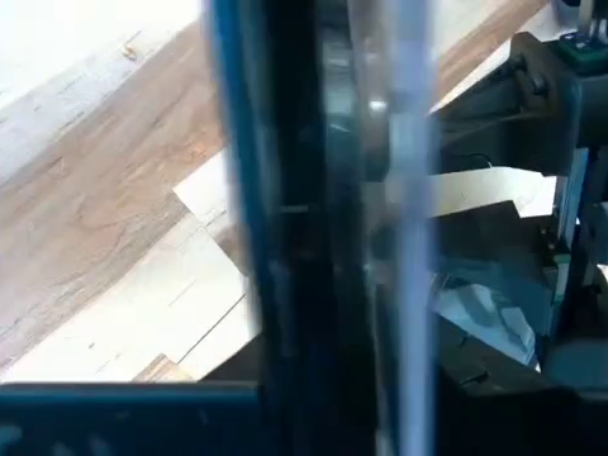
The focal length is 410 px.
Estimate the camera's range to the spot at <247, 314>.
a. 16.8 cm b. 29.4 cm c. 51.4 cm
a
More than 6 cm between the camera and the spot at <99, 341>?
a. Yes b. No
a
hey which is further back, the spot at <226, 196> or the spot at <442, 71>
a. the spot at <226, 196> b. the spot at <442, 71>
b
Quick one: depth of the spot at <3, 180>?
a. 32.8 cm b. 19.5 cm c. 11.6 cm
c
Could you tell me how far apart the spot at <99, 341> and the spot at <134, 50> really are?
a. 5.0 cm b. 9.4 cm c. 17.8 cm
b
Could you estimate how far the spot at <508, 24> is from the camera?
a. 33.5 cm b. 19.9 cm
b
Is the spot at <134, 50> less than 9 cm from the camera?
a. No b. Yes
a
